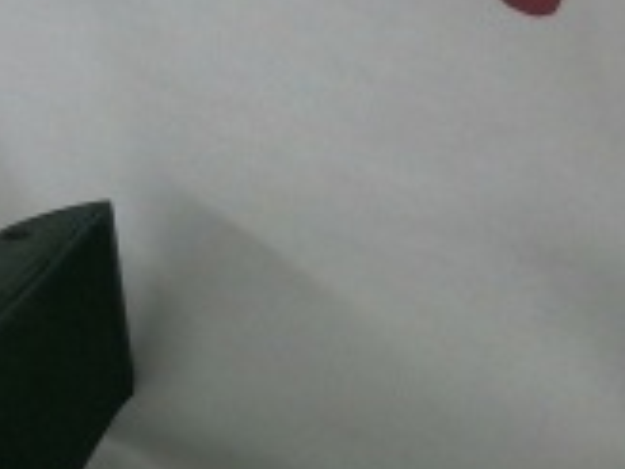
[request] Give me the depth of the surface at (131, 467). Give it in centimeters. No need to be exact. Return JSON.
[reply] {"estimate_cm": 10}
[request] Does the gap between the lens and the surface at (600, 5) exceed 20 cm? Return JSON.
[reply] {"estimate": false}
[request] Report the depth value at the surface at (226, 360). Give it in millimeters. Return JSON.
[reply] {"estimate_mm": 96}
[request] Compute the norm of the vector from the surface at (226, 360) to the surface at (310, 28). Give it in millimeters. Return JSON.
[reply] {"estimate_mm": 48}
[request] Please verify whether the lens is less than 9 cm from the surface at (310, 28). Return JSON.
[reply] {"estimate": false}
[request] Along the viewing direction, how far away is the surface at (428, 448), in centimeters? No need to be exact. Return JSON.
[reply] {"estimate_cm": 9}
